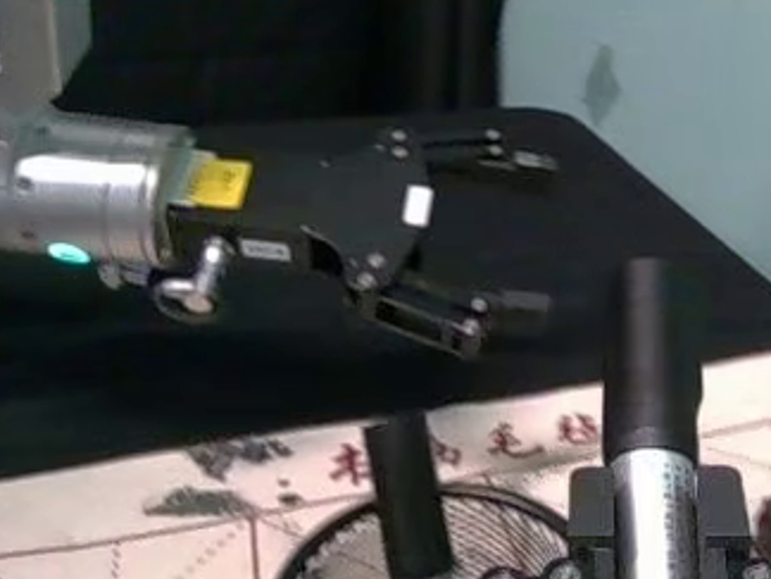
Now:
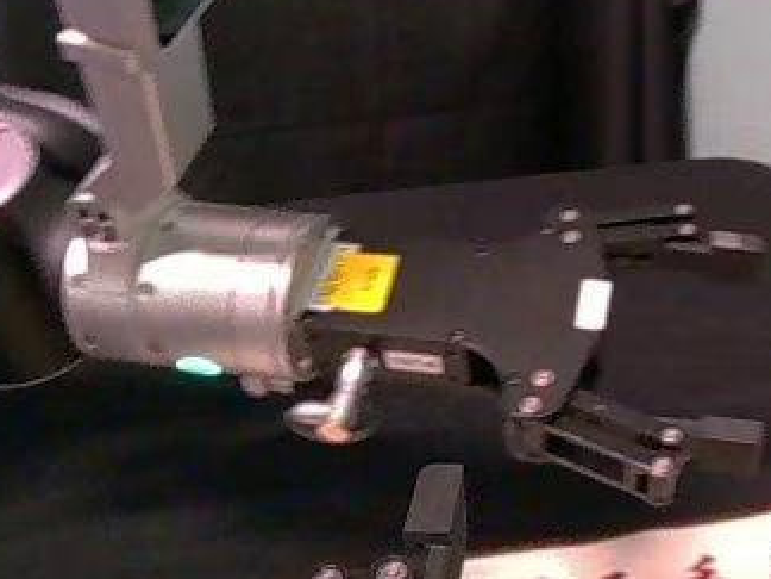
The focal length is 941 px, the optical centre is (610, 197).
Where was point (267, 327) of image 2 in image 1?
[138, 216]
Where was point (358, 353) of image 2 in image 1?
[216, 241]
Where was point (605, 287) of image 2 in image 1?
[428, 193]
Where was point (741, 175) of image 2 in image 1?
[546, 121]
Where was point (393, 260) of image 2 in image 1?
[247, 166]
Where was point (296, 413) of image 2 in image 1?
[164, 288]
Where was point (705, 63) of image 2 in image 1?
[518, 19]
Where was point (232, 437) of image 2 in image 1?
[71, 338]
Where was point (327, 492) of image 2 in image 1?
[168, 381]
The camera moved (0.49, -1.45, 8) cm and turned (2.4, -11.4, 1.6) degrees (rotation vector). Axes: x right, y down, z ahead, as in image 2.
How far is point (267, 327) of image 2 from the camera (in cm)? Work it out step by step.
In image 1: (138, 216)
Lens distortion: small
Without the rotation = (138, 216) rotated by (-2.4, 11.4, -1.6) degrees = (354, 262)
Parallax in x = 354 - 267 = 87 px
Pixels from centre = 354 - 610 = -256 px
Depth = (focal length * move right - pixels from centre * move ahead) / parallax = (941 * 0.49 - (-256) * 8) / 87 = (461.09 - (-2048)) / 87 = 2509.09 / 87 = 28.8 cm
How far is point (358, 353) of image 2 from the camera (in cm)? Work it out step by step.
In image 1: (216, 241)
Lens distortion: small
Without the rotation = (216, 241) rotated by (-2.4, 11.4, -1.6) degrees = (423, 285)
Parallax in y = 285 - 353 = -68 px
Pixels from centre = 285 - 197 = 88 px
Depth = (focal length * move down - pixels from centre * move ahead) / parallax = (941 * (-1.45) - 88 * 8) / (-68) = (-1364.45 - 704) / (-68) = -2068.45 / (-68) = 30.4 cm
